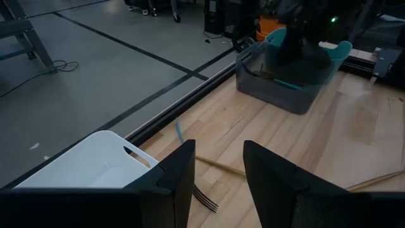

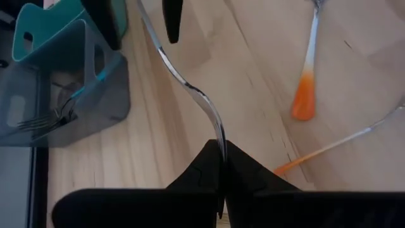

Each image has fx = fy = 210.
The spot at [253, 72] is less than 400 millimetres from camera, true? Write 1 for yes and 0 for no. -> 1
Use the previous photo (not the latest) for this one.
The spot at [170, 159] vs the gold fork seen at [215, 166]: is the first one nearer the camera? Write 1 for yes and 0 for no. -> 1
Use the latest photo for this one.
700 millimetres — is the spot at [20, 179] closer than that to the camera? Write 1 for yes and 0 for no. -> 1
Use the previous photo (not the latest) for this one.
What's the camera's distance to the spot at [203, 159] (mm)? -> It's roughly 360 millimetres from the lens.
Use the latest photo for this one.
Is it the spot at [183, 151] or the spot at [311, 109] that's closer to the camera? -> Going with the spot at [311, 109].
